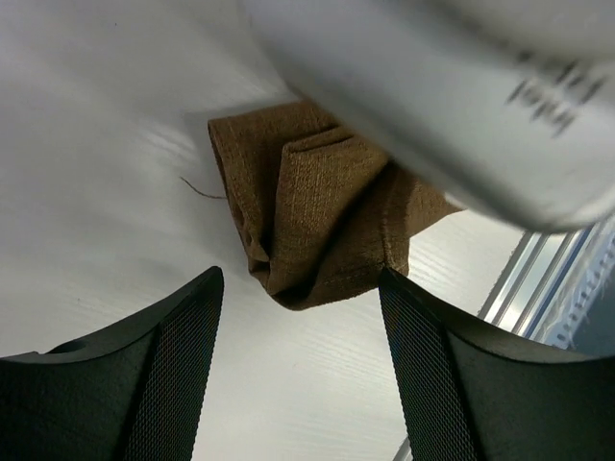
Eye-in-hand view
Should the jaws be shifted right to match up with the cloth at x=328, y=213? (Y/N)
Y
How far does the hand have to reach forward to get level with the cloth at x=328, y=213?
Around 19 mm
